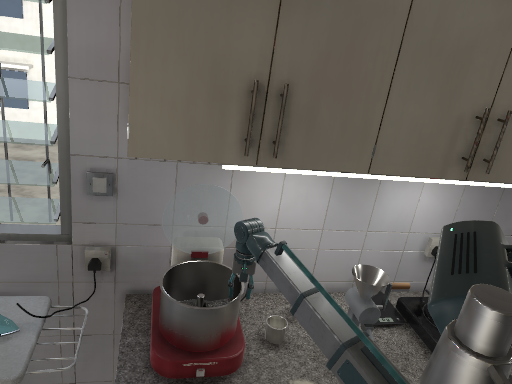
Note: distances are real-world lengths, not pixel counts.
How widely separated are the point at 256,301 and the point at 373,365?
782 millimetres

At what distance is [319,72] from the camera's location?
1.104m

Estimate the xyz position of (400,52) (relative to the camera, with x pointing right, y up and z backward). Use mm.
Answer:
(393, 379, -1129)

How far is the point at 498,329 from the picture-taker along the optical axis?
189 mm

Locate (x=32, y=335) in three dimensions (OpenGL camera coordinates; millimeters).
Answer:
(-697, -448, -1295)

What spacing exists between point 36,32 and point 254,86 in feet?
48.066

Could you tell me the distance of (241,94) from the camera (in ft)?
3.557

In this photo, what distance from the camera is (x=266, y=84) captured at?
3.568ft

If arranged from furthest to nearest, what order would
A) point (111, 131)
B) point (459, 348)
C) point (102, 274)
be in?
point (102, 274) > point (111, 131) > point (459, 348)

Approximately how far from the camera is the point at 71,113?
4.329ft

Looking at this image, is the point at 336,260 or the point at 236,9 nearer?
the point at 236,9

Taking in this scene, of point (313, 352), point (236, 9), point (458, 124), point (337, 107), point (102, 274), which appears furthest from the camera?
point (102, 274)

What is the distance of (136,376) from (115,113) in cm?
82.3

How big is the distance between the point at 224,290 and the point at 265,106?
0.682 meters

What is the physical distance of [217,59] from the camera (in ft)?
3.405

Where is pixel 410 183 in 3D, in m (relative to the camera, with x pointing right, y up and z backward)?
(0.629, 0.035, -1.690)

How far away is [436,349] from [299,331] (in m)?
1.405

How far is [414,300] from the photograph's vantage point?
173.3 centimetres

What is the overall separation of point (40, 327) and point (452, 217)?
1.650 meters

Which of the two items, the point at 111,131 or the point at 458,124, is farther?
the point at 111,131

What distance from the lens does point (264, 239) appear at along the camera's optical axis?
1192 millimetres

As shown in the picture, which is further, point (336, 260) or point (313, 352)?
point (336, 260)

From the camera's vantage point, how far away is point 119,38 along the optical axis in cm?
126.5
